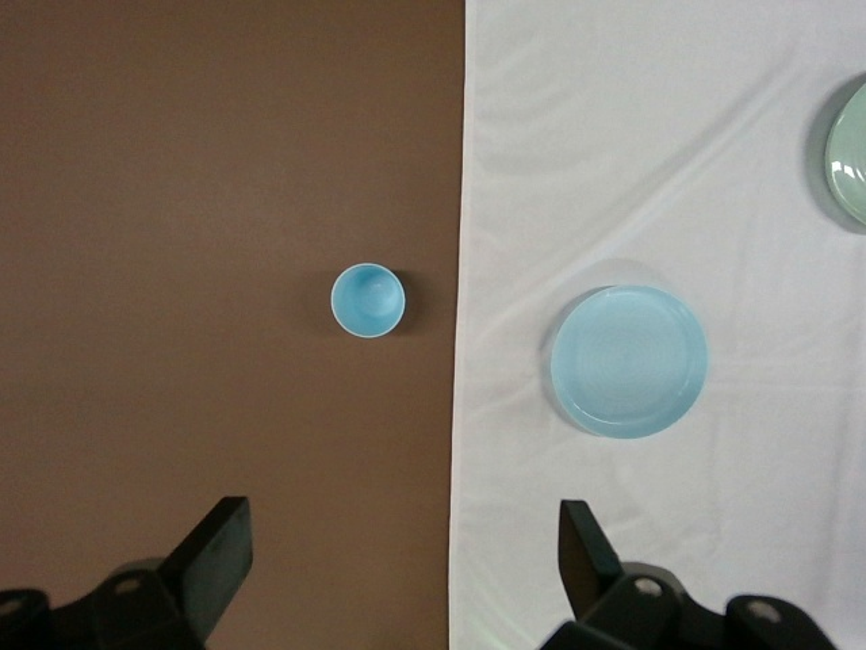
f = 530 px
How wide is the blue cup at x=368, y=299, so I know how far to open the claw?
0.085 meters
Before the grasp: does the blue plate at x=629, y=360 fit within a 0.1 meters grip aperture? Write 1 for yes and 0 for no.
0
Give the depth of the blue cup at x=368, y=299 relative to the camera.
0.620 meters
